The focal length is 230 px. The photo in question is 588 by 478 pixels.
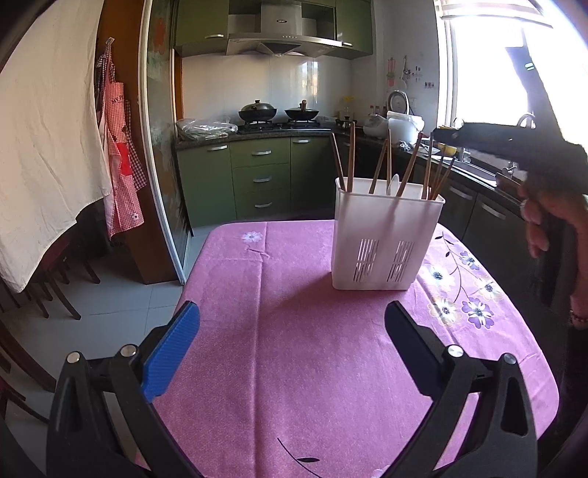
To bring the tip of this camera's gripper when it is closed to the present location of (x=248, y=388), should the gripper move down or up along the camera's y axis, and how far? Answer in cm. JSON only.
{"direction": "down", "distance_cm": 12.6}

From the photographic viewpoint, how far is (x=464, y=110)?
1.092 metres

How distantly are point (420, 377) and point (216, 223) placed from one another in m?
1.920

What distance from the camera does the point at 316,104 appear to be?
202.7 cm

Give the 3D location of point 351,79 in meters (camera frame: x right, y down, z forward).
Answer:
(0.649, -1.749, 1.930)

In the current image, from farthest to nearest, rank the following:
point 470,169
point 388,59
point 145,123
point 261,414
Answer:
point 388,59, point 470,169, point 145,123, point 261,414

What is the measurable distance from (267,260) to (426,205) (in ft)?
0.904

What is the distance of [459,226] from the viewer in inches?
31.83

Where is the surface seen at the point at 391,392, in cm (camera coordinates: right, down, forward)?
(11.1, 16.9, 19.3)

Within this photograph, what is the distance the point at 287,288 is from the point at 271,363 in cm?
12.9

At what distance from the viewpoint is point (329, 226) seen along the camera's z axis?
19.84 inches

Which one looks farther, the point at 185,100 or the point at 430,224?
the point at 185,100

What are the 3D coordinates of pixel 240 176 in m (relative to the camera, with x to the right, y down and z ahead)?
(-0.402, -0.507, 1.687)

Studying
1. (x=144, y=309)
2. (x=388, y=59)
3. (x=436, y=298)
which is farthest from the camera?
(x=388, y=59)

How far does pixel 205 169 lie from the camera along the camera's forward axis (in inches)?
61.75

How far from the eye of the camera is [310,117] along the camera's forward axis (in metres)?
1.796

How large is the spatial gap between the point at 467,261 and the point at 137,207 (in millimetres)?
1322

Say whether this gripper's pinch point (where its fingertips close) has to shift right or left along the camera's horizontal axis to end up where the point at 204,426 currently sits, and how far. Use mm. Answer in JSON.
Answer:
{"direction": "left", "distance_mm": 90}

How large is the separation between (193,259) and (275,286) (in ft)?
4.610

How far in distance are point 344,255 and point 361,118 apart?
7.179 feet

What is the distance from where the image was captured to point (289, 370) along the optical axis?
228 mm

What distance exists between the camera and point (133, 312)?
3.601 ft

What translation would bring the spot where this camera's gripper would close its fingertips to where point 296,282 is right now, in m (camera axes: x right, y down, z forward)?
(0.008, 0.030, 0.223)

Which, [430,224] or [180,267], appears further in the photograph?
[180,267]

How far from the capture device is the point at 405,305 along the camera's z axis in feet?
0.993

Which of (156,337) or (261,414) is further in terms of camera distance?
(261,414)

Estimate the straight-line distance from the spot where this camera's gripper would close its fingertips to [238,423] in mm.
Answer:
165
